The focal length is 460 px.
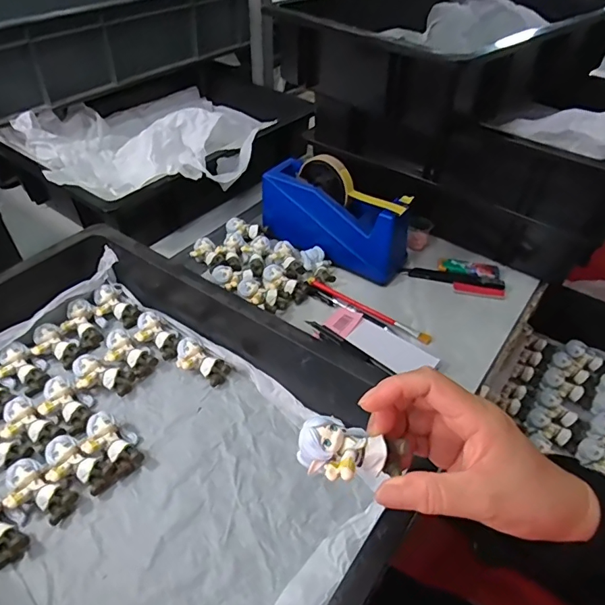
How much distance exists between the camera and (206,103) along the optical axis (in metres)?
0.962

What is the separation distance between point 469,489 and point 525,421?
39.5 centimetres

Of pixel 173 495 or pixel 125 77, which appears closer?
pixel 173 495

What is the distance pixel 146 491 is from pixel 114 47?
671 mm

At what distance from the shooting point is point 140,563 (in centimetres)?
35.2

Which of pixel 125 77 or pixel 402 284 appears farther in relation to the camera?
pixel 125 77

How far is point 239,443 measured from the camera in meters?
0.431

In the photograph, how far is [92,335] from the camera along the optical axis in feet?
1.687

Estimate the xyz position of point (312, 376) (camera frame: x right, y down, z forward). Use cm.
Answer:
(1.0, 6.8, 42.5)

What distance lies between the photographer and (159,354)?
1.661 ft

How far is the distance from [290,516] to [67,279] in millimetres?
361

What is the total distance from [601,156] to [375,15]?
0.470 meters

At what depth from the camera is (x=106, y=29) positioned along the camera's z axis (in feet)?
2.287

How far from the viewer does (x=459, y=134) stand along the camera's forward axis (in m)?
0.647

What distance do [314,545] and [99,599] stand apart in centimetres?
16.2

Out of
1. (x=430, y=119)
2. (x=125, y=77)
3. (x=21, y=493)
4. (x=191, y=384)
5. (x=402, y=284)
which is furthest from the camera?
(x=125, y=77)

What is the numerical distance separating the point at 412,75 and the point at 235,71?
542mm

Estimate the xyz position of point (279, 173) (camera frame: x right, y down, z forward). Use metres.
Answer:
(-0.032, -0.177, 0.628)

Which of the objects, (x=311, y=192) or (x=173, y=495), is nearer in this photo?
(x=173, y=495)

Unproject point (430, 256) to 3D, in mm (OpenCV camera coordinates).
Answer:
(187, -68, 671)

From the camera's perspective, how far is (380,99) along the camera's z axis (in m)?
0.532

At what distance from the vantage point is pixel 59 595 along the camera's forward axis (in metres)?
0.337

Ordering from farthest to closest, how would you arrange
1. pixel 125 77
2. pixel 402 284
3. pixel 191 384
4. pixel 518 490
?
pixel 125 77
pixel 402 284
pixel 191 384
pixel 518 490
